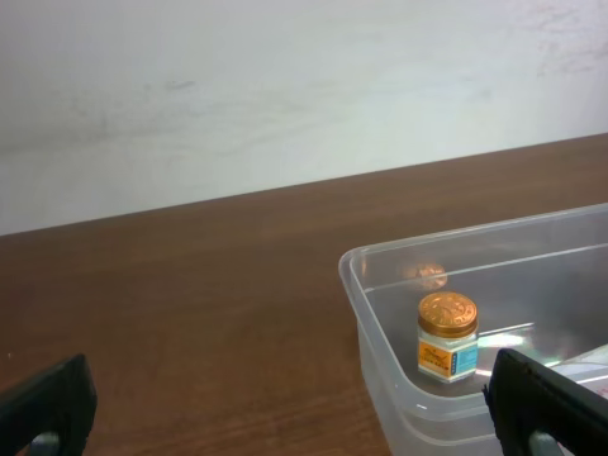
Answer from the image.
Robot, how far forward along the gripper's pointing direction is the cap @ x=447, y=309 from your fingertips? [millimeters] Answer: 159 mm
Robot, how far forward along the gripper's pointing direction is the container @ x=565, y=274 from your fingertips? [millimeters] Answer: 198 mm
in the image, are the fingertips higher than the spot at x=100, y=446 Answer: Yes
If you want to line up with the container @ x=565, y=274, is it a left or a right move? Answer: Right
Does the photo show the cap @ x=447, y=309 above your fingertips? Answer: Yes
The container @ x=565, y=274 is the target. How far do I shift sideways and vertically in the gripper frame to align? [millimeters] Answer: 209 mm to the right, then 98 mm down
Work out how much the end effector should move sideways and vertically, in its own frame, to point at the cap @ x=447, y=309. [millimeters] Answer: 105 mm to the right, then 102 mm down
